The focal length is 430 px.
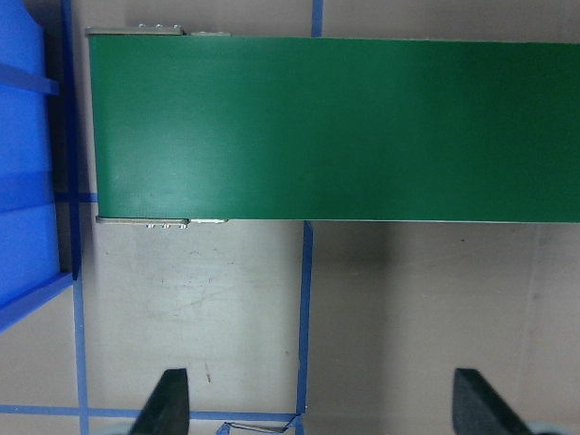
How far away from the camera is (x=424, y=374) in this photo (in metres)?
0.47

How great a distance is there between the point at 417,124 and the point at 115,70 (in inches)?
10.03

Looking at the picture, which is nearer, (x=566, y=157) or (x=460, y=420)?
(x=460, y=420)

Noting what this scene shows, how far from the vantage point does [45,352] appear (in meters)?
0.47

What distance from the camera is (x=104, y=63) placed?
1.173ft

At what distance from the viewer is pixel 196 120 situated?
366 millimetres

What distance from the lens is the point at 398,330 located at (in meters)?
0.47

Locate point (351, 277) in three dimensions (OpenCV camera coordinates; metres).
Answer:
(0.065, 0.063, 0.458)

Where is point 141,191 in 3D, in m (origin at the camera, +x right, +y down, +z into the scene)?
(-0.128, -0.022, 0.373)

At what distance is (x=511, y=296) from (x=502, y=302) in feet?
0.04

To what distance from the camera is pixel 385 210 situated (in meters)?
0.38

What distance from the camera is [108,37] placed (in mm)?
353

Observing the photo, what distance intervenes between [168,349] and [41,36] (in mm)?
334

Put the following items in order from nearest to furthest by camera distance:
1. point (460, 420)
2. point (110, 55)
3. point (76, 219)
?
point (460, 420), point (110, 55), point (76, 219)

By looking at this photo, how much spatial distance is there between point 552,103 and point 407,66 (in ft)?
0.42

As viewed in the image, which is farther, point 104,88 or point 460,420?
point 104,88

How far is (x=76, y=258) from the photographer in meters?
0.45

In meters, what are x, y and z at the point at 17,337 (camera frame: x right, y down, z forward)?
(-0.293, 0.129, 0.465)

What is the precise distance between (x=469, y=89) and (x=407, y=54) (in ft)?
0.20

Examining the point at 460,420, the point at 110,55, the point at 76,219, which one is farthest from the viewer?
the point at 76,219

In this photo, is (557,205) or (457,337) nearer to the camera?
(557,205)

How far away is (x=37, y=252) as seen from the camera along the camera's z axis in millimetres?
406

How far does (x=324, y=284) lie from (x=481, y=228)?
17.3 cm
